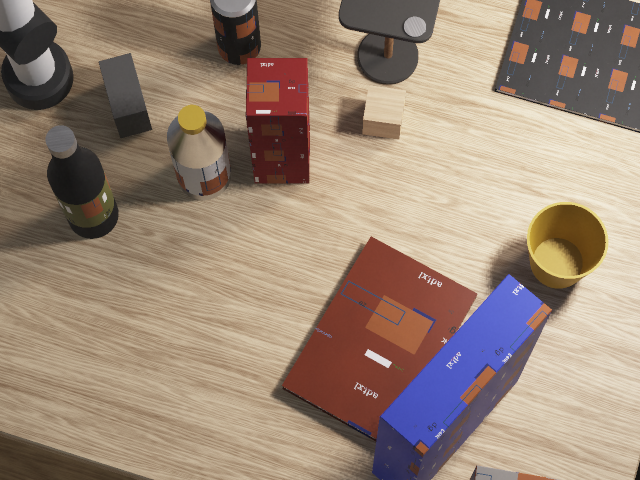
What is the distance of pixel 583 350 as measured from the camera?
173.8 cm

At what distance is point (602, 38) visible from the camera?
1854 mm

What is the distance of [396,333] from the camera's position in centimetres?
173.0

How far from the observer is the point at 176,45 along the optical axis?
6.121ft

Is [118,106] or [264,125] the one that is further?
[118,106]

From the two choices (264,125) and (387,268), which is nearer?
(264,125)

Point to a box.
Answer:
(459, 385)

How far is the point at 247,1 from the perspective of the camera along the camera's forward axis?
1735mm

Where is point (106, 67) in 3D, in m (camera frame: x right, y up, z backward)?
(-0.250, 0.202, -1.792)

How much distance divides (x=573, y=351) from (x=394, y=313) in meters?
0.208

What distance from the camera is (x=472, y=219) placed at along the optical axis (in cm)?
179.0

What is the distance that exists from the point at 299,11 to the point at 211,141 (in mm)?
280

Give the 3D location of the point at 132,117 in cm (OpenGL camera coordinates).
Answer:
(-21.8, 14.3, -178.1)

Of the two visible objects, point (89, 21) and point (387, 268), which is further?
point (89, 21)

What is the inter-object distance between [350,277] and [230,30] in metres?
0.317

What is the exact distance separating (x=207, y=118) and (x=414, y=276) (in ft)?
0.983

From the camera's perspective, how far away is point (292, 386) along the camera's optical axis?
1.711m

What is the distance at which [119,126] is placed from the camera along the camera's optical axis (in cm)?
179.4
